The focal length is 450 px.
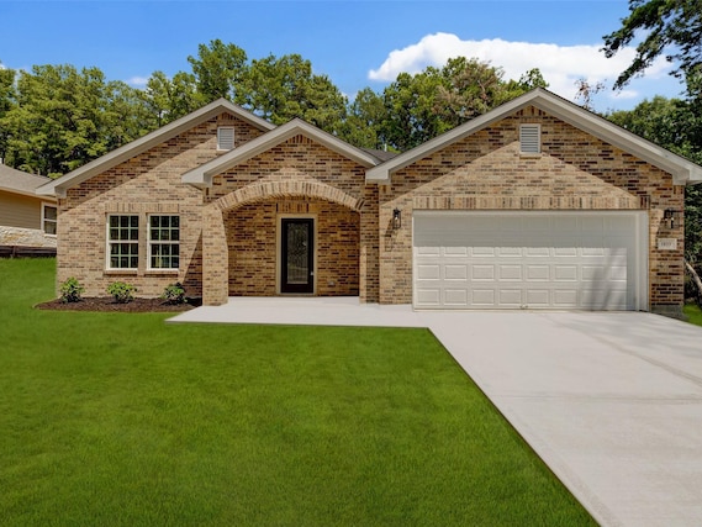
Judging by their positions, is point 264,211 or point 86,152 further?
point 86,152

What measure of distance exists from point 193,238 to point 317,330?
7072mm

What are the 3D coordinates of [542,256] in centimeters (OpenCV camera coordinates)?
(492, -19, 1142)

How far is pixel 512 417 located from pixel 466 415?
1.42 feet

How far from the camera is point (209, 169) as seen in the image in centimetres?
1158

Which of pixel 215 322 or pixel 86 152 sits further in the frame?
pixel 86 152

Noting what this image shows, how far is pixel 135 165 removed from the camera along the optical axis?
14.2m

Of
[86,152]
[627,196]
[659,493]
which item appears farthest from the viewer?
[86,152]

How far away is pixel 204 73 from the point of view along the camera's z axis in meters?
38.2

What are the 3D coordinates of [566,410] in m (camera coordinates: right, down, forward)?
(2.23, 1.51, 4.58)

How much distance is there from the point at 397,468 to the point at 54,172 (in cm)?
4512

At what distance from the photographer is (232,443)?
3831 mm

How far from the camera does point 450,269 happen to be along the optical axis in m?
11.5

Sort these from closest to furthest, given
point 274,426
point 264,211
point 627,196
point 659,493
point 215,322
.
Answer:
point 659,493 → point 274,426 → point 215,322 → point 627,196 → point 264,211

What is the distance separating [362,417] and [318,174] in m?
8.43

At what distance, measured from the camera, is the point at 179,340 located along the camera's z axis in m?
8.07

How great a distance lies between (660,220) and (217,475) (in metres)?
12.0

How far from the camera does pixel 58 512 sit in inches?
113

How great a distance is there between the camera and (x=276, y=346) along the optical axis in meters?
7.54

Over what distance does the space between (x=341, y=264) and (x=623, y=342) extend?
26.9 feet

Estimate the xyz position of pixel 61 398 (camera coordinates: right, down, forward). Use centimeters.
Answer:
(-325, 151, 502)

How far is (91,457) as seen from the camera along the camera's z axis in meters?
3.59

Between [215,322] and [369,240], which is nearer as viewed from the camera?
[215,322]
